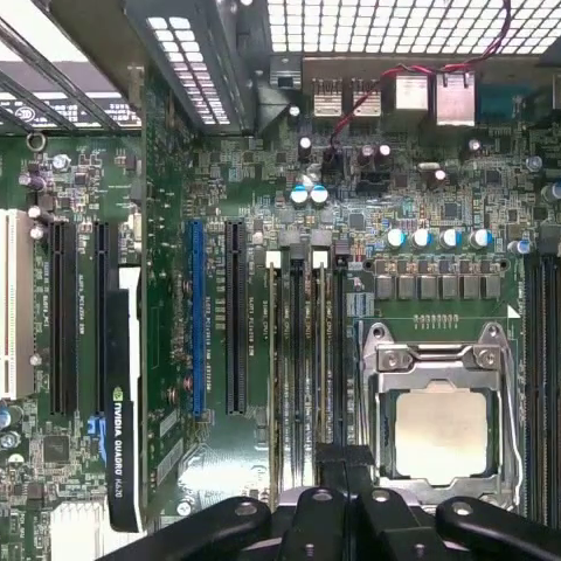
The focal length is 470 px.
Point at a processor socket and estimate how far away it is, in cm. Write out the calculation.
Position in the image: (438, 420)
Endpoints: (362, 414), (514, 414)
Span in the image = 514 − 362 = 152 px
True span ≈ 7.4 cm
Distance from the camera = focal length × true span / span in the image = 470 × 7.4 / 152 = 22.9 cm
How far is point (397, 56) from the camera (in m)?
0.19
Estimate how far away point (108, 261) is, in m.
0.21
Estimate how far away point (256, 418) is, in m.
0.22
